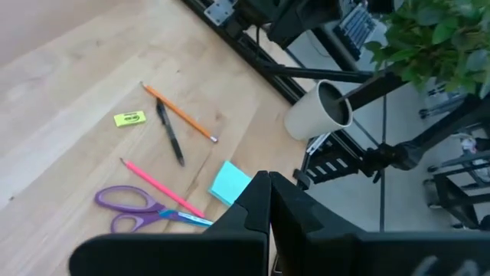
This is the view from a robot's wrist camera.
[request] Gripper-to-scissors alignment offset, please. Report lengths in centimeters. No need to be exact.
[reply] 17 cm left, then 19 cm down
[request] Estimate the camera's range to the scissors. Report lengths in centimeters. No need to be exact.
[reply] about 39 cm
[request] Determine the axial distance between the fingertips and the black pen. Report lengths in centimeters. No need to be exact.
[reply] about 37 cm
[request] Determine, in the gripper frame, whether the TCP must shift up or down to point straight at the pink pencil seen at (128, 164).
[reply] down
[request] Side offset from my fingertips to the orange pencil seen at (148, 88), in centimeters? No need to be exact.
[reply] 20 cm left
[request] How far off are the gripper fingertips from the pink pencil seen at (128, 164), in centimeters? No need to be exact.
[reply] about 36 cm
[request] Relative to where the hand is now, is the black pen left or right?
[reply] left
